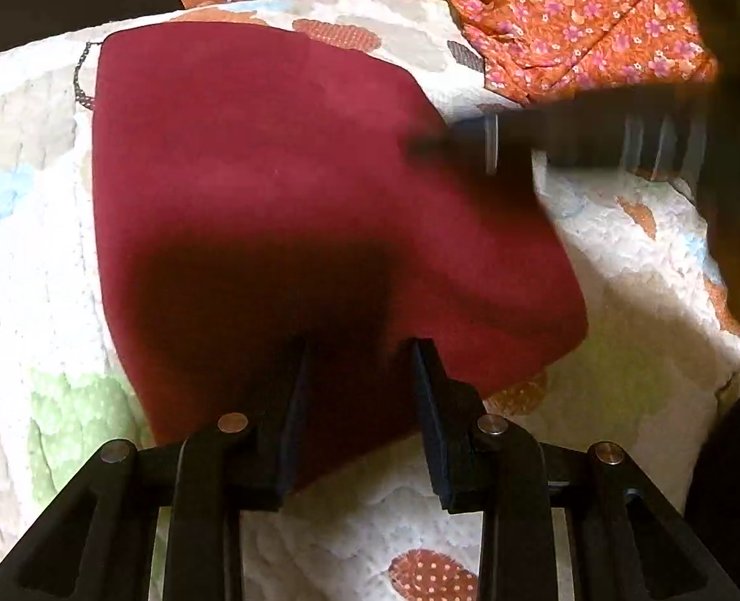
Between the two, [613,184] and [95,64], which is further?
[613,184]

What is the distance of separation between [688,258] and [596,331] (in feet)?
0.712

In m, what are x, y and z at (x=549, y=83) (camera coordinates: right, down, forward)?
(0.236, -0.273, 0.419)

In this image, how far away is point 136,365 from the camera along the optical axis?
0.436 ft

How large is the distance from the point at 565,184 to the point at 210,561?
372 millimetres

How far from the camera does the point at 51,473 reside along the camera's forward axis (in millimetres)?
105

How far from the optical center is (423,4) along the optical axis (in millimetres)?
459

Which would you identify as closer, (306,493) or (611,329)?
(306,493)

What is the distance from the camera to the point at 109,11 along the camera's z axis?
0.276 meters

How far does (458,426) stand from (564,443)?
0.133 metres

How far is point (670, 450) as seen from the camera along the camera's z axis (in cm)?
19.3

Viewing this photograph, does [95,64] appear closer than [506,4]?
Yes

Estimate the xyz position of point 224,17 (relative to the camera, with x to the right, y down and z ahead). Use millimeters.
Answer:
(-146, -280, 305)

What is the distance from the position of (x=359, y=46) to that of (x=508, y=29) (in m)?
0.263

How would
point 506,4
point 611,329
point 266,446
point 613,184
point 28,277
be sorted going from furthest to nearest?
point 506,4
point 613,184
point 611,329
point 28,277
point 266,446

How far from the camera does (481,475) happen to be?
0.071m

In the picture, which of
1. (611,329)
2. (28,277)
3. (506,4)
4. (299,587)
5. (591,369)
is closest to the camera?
(299,587)

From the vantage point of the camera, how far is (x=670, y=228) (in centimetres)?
34.4

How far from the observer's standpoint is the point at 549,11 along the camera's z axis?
0.425 metres

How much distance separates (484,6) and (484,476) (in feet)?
2.032

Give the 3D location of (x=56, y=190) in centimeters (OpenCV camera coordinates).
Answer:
(-17.3, -5.6, 16.3)

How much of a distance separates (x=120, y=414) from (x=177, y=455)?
7.5 centimetres

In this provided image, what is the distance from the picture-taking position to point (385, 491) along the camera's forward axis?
14.5 cm
